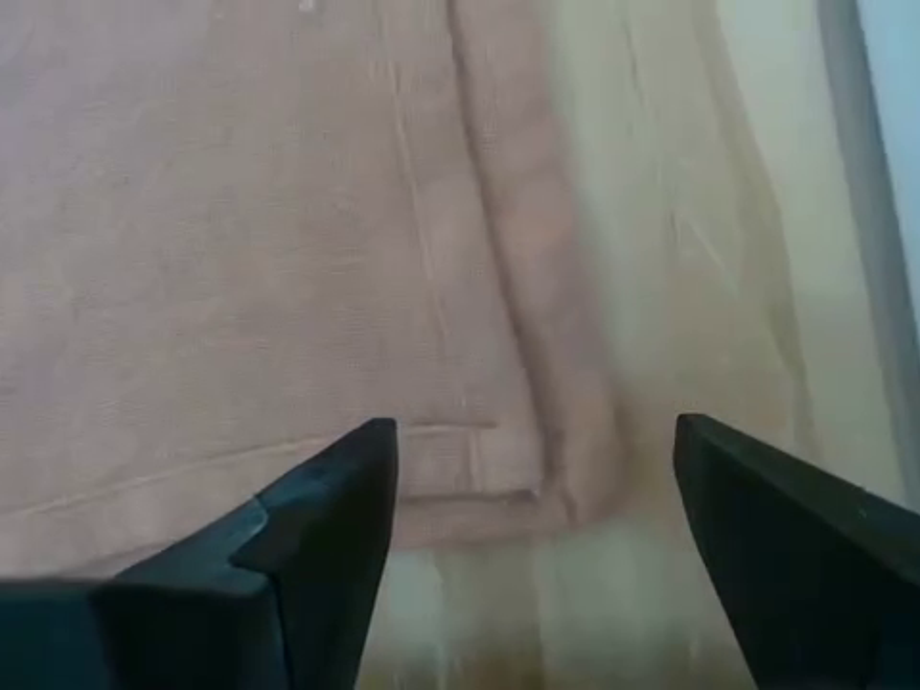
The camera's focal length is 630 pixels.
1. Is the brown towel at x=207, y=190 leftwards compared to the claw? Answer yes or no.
yes
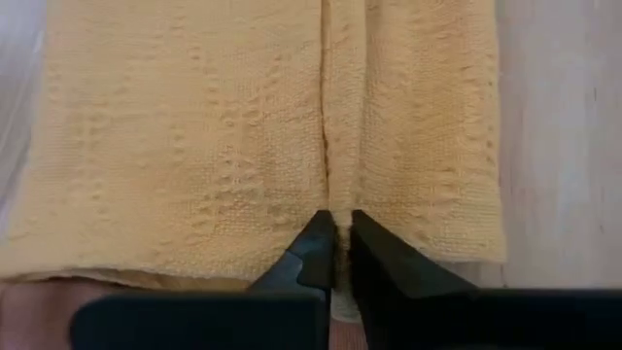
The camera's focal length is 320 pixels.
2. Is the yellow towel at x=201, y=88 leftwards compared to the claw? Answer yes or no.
yes
